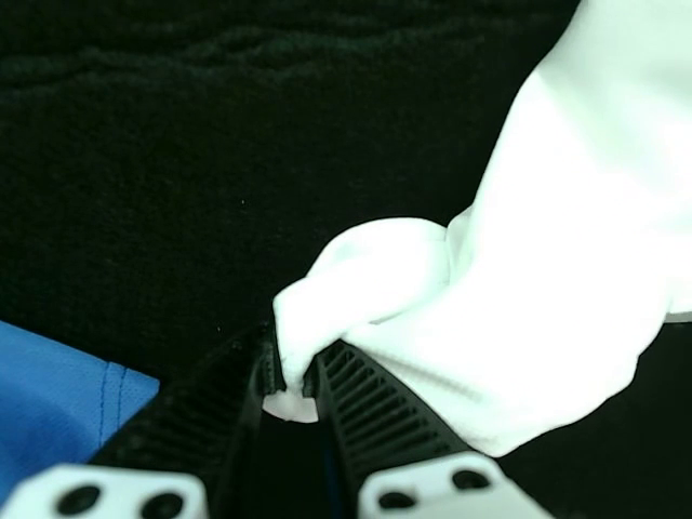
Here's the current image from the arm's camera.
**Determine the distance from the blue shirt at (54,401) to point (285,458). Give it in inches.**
3.6

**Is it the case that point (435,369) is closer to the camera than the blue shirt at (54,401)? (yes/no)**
yes

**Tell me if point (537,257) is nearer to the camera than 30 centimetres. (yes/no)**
yes

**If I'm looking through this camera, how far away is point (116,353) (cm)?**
18.9

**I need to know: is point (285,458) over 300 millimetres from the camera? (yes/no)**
no

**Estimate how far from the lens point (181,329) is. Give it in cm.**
18.5

